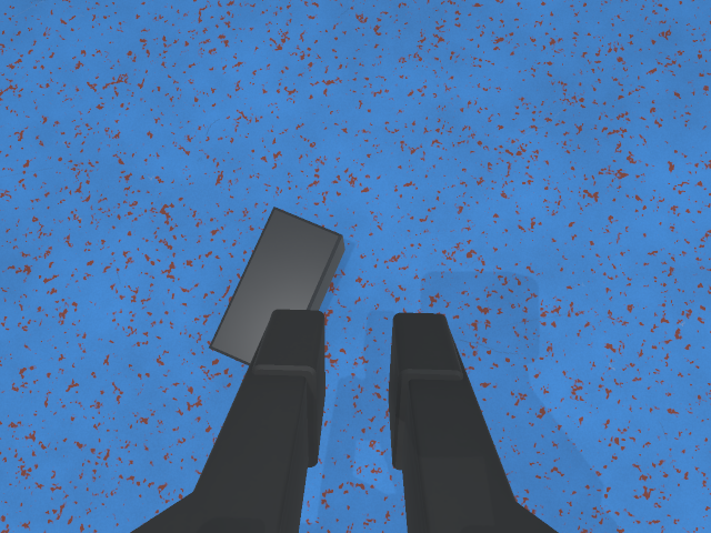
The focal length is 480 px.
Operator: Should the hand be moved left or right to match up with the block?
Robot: left
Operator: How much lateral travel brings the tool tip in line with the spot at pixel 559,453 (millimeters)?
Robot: right by 86
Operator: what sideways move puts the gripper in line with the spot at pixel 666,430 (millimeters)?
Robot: right by 133
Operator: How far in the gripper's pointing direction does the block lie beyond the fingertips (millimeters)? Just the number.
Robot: 89
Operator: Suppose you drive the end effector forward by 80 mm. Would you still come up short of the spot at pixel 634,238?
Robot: Yes
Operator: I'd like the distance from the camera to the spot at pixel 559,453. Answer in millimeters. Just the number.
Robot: 209
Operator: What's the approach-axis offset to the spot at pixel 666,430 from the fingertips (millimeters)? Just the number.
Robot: 87
